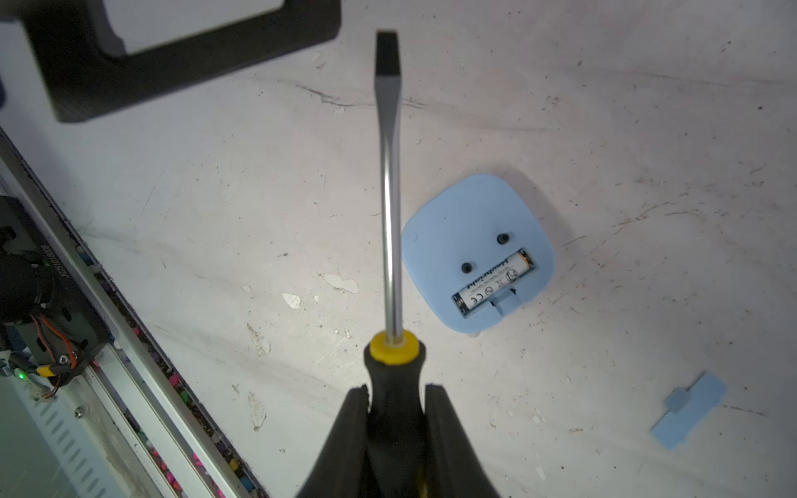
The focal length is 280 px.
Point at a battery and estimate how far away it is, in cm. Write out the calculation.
Pixel: (496, 280)
Opposite edges: (458, 307), (529, 256)
Span in the image = sqrt((529 - 458)^2 + (307 - 256)^2) = 87 px
Real span ≈ 5.6 cm
Distance from the camera = focal length * real span / span in the image = 280 * 5.6 / 87 = 18.0 cm
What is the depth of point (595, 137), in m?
0.216
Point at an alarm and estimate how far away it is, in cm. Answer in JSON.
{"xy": [448, 224], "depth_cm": 19.2}
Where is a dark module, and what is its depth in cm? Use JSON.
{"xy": [64, 280], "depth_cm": 28.6}
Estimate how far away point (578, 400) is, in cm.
20.9
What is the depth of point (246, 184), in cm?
26.3
